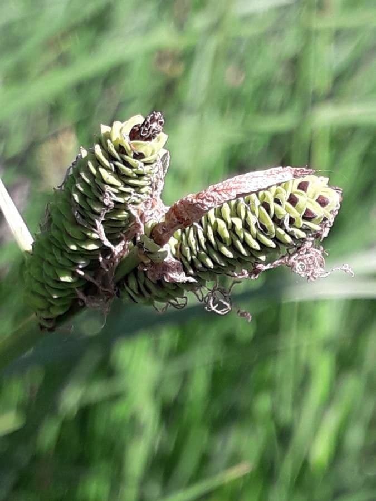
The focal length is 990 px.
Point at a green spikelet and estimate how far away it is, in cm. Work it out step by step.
Location: (242, 235)
Edge pixels: (121, 295), (337, 190)
Apparent size = √((337 − 121)² + (295 − 190)²) = 240 px
Real size ≈ 2.2 cm
Depth = focal length × real size ÷ apparent size = 990 × 2.2 ÷ 240 = 9.1 cm
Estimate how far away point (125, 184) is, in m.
0.09
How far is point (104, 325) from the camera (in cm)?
11.4
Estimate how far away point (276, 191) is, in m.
0.09
